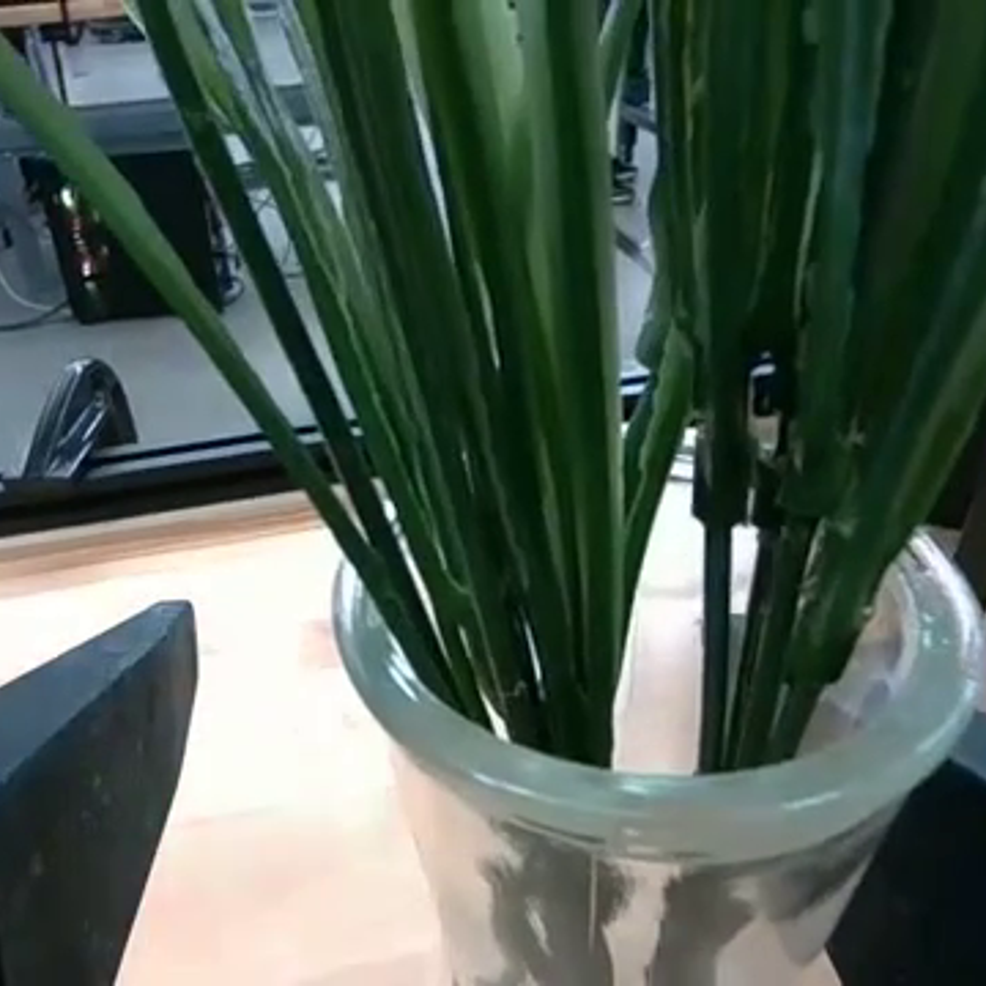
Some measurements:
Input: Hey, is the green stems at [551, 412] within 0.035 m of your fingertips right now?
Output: No.
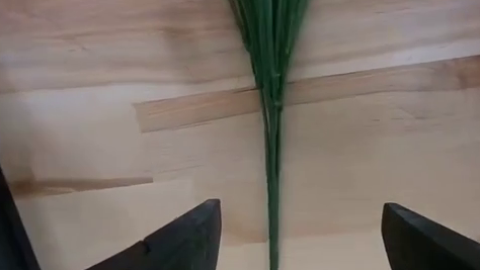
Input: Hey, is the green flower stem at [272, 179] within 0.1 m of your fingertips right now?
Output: Yes.
